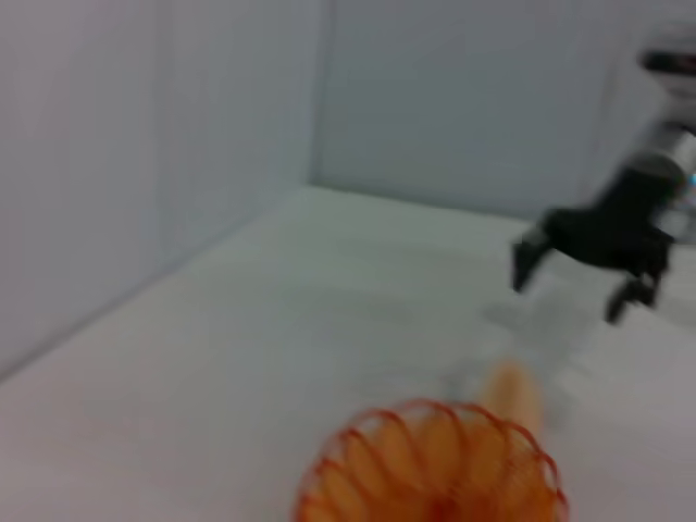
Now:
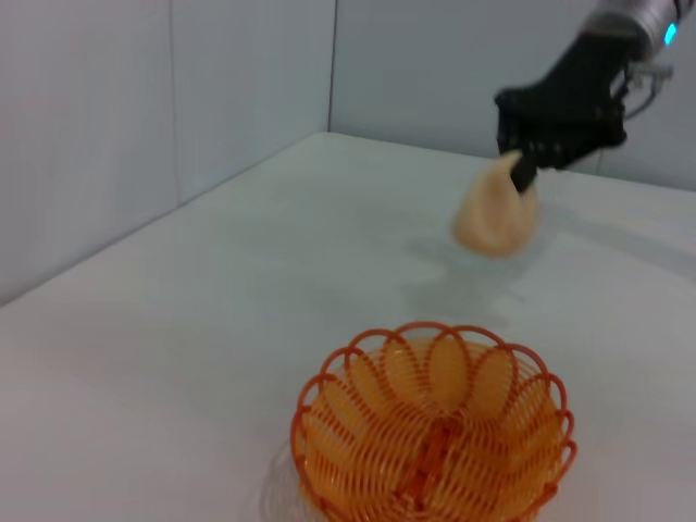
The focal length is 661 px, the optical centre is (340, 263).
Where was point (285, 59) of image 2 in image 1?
[273, 118]
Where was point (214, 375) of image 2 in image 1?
[213, 454]
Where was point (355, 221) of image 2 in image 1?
[345, 280]
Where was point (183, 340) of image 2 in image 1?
[180, 416]
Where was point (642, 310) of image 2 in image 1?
[628, 373]
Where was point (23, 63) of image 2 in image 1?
[22, 144]
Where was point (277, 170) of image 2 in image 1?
[266, 226]
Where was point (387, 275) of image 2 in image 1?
[379, 339]
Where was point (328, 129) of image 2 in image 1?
[315, 181]
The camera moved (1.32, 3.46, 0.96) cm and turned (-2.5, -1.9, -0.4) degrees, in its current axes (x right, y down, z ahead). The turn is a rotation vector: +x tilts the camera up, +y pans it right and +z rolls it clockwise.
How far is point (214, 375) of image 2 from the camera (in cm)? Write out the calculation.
In image 1: (213, 454)
Lens distortion: small
With the camera's turn undone = (213, 454) rotated by (2.5, 1.9, 0.4) degrees = (236, 421)
Disparity in y = 421 − 375 = 46 px
Pixels from centre = 421 − 263 = 158 px
Depth = (focal length × move down − pixels from centre × move ahead) ÷ disparity = (661 × 3.46 − 158 × 0.96) ÷ 46 = (2287.06 − 151.68) ÷ 46 = 2135.38 ÷ 46 = 46.4 cm
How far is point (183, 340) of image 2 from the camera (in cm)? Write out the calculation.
In image 1: (180, 416)
Lens distortion: small
With the camera's turn undone = (180, 416) rotated by (2.5, 1.9, 0.4) degrees = (203, 384)
Disparity in y = 384 − 340 = 44 px
Pixels from centre = 384 − 263 = 121 px
Depth = (focal length × move down − pixels from centre × move ahead) ÷ disparity = (661 × 3.46 − 121 × 0.96) ÷ 44 = (2287.06 − 116.16) ÷ 44 = 2170.9 ÷ 44 = 49.3 cm
